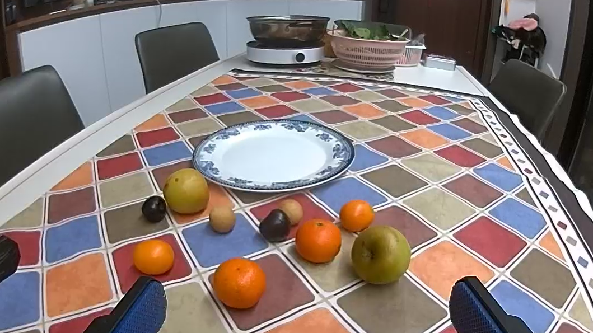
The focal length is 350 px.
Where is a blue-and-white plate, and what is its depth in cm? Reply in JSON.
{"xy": [270, 155], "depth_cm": 46.4}
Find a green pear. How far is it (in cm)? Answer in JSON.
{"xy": [382, 254], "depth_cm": 25.4}
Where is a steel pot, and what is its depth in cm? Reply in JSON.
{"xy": [279, 29], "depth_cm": 92.7}
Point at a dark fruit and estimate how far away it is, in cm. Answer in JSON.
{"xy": [276, 224], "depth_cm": 30.8}
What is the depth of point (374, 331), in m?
0.23
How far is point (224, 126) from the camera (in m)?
0.57
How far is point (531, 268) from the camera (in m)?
0.28
